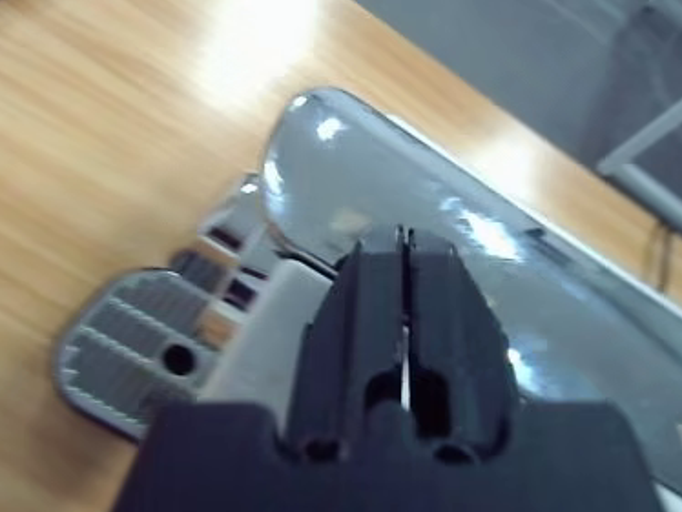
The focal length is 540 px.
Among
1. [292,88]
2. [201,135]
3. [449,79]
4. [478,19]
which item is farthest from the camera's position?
[478,19]

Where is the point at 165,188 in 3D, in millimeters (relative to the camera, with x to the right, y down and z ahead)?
(-108, -41, 346)

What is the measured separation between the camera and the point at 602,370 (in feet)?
0.396

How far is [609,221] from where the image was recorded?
489 millimetres

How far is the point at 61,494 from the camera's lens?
0.846 ft

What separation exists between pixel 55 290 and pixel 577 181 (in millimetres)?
432

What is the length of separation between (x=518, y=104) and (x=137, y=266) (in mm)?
1649

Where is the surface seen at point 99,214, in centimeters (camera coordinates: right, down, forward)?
(-13.8, -2.4, 32.5)

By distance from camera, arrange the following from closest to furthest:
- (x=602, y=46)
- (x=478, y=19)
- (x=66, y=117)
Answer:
(x=66, y=117) → (x=478, y=19) → (x=602, y=46)

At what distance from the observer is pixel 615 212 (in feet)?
1.631

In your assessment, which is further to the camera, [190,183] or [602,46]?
[602,46]

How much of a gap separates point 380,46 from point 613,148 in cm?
161.8

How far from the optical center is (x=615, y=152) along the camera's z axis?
5.525ft

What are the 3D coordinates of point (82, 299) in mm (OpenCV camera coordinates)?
(-137, 24, 300)

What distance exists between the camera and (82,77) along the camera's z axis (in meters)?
0.361

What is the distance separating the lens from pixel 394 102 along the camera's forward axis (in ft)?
1.495

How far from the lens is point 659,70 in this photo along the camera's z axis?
2.177 m

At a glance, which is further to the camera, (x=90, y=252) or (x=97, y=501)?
(x=90, y=252)

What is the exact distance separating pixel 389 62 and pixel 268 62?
0.111 meters

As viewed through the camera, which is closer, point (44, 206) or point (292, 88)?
point (44, 206)

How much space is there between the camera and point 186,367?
0.277 meters

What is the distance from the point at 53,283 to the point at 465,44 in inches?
67.82

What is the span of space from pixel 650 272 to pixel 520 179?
0.496 ft
